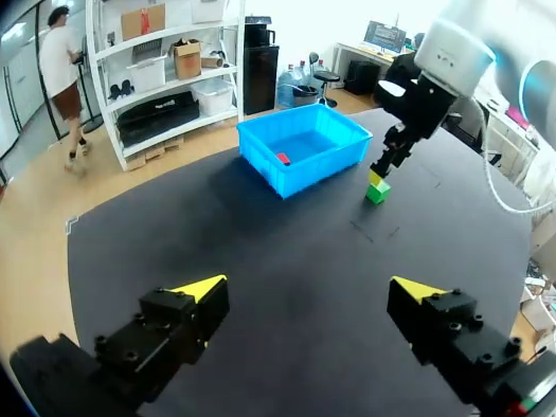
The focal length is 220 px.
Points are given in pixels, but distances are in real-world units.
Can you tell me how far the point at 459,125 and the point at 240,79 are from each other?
6.415 feet

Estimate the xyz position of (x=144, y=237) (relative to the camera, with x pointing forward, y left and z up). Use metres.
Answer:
(0.320, 0.222, -0.049)

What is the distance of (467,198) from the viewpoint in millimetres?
402

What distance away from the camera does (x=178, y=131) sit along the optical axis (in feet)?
5.28

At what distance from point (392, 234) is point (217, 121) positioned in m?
1.80

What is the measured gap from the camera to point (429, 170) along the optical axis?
460 mm

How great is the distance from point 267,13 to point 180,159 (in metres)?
1.64

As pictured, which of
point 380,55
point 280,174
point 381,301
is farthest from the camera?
point 380,55

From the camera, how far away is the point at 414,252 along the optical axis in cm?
31.1

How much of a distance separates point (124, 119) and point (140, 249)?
162.9 cm

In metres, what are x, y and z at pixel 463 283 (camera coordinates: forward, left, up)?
(0.265, -0.307, -0.134)

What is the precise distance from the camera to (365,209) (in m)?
0.37

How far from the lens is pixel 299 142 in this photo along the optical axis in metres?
0.49

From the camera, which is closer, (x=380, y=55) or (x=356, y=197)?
(x=356, y=197)

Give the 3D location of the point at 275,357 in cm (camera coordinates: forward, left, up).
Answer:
(22.1, 0.8, -17.5)

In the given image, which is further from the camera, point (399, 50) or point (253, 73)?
point (399, 50)

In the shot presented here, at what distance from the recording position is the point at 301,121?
488 millimetres

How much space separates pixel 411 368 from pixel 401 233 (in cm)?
22.6

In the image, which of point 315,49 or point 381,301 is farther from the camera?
point 315,49

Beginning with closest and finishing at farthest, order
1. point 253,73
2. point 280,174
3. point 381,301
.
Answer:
point 381,301 → point 280,174 → point 253,73

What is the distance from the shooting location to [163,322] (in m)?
0.07

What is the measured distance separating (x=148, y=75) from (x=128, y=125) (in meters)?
0.44

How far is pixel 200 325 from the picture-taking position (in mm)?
80
